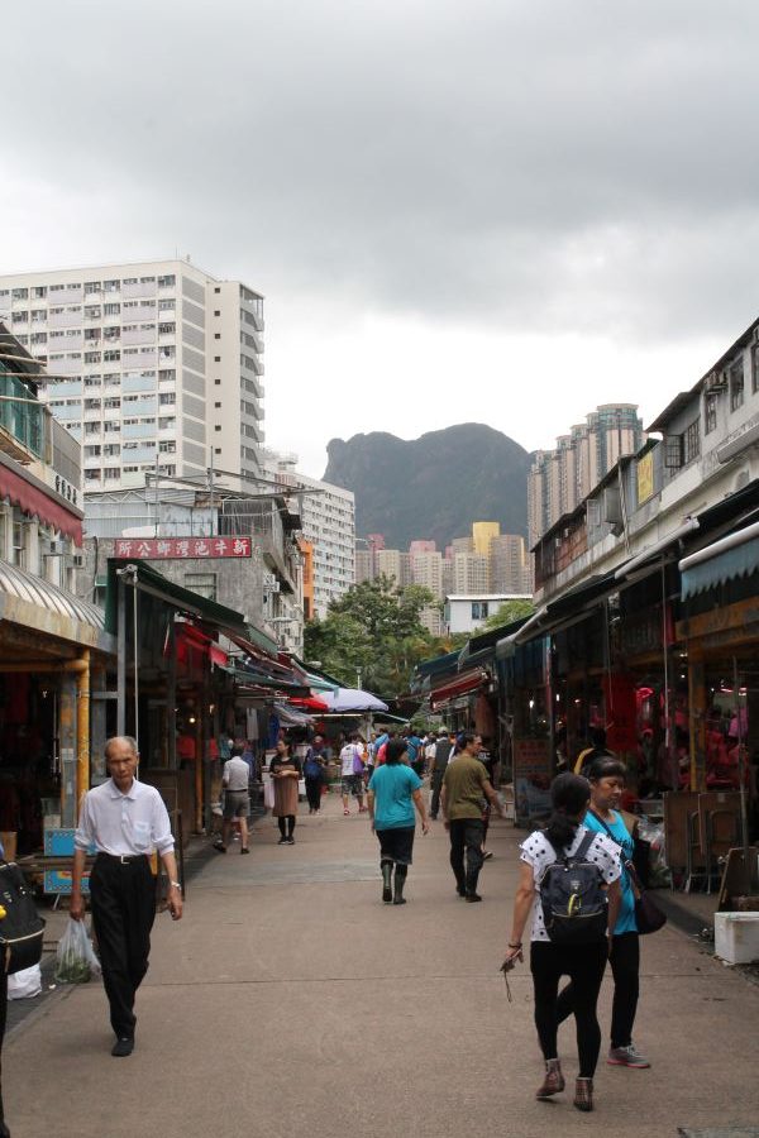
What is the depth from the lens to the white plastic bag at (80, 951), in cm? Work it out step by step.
Opposite edges: (77, 920), (77, 983)
Actual size across the line of sight ~ 39.6 cm
Size in the image = 983 - 920 = 63 px
Focal length ~ 1410 px
Depth = focal length * actual size / size in the image = 1410 * 39.6 / 63 = 886.3 cm
